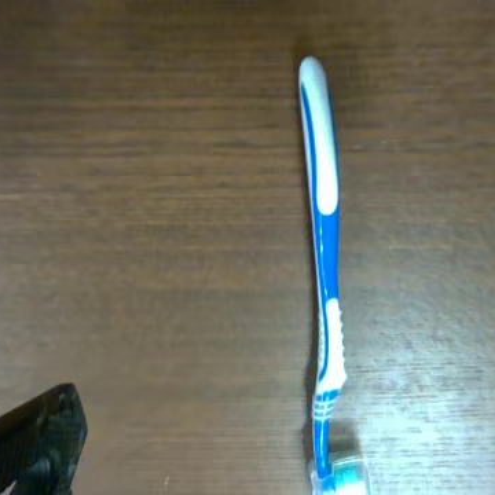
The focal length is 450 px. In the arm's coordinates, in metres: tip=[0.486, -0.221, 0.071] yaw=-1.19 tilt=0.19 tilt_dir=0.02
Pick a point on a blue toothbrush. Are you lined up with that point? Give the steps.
Blue toothbrush: pixel (338, 475)
Where the gripper would land: (283, 285)
Error right in the image ≈ 0.021 m
Error up in the image ≈ -0.077 m
Image right, in the arm's axes = (cos(yaw), sin(yaw)) = (cos(-1.19), sin(-1.19)) = (0.372, -0.928)
Image up, in the arm's axes = (-sin(yaw), cos(yaw)) = (0.928, 0.372)
Move = error right · image right + error up · image up = 0.021 · (0.372, -0.928) + (-0.077) · (0.928, 0.372) = (-0.064, -0.048) m
Goal = tip + move = (0.486, -0.221) + (-0.064, -0.048) = (0.422, -0.269) m
Length of the move = √((-0.064)² + (-0.048)²) = 0.080 m
Lined up (within 0.02 m)? 0.080 ≥ 0.02, so no
